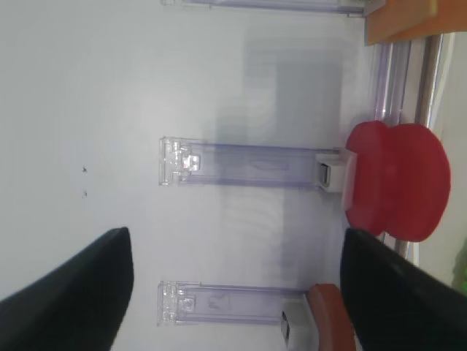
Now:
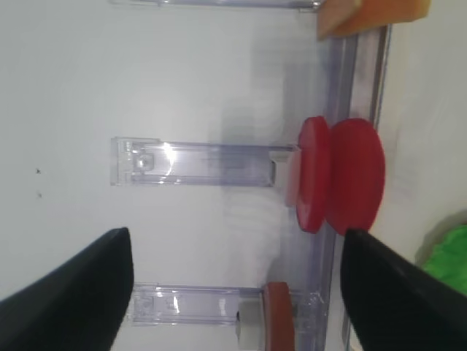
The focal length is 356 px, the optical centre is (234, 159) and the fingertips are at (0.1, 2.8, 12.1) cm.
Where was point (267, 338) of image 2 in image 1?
[321, 339]
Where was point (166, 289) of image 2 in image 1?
[210, 289]
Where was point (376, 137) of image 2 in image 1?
[440, 143]
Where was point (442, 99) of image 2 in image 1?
out of view
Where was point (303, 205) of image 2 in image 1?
[357, 209]
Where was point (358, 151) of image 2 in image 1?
[421, 156]
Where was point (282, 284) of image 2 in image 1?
[331, 285]
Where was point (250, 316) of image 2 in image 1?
[297, 317]
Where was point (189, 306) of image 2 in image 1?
[232, 305]
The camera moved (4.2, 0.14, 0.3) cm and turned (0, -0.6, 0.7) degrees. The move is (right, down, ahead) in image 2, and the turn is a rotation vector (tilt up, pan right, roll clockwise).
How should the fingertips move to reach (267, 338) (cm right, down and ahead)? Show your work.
Match in image 1: (321, 339)
Lens distortion: small
With the camera's turn undone = (321, 339) rotated by (0, 0.6, -0.7) degrees = (327, 338)
Parallax in x = 327 - 267 = 60 px
Pixels from centre = 327 - 234 = 93 px
Depth = (focal length × move right - pixels from centre × move ahead) / parallax = (356 × 4.2 - 93 × 0.3) / 60 = (1495.2 - 27.9) / 60 = 1467.3 / 60 = 24.5 cm
Right of the camera = (x - centre x) × depth / focal length = (267 - 234) × 24.5 / 356 = 2.3 cm
Down from the camera = (y - centre y) × depth / focal length = (338 - 159) × 24.5 / 356 = 12.3 cm
From the fingertips = (right, down, depth) - fingertips = (2.3, 12.3, 24.5) - (0.1, 2.8, 12.1) = (2.2, 9.5, 12.4) cm
Between the fingers? no
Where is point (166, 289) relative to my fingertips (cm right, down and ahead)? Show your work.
Match in image 1: (210, 289)
Lens distortion: small
With the camera's turn undone = (210, 289) rotated by (0, 0.6, -0.7) degrees = (215, 289)
Parallax in x = 215 - 166 = 49 px
Pixels from centre = 215 - 234 = -19 px
Depth = (focal length × move right - pixels from centre × move ahead) / parallax = (356 × 4.2 - (-19) × 0.3) / 49 = (1495.2 - (-5.7)) / 49 = 1500.9 / 49 = 30.6 cm
Right of the camera = (x - centre x) × depth / focal length = (166 - 234) × 30.6 / 356 = -5.8 cm
Down from the camera = (y - centre y) × depth / focal length = (289 - 159) × 30.6 / 356 = 11.2 cm
From the fingertips = (right, down, depth) - fingertips = (-5.8, 11.2, 30.6) - (0.1, 2.8, 12.1) = (-5.9, 8.4, 18.5) cm
Between the fingers? no
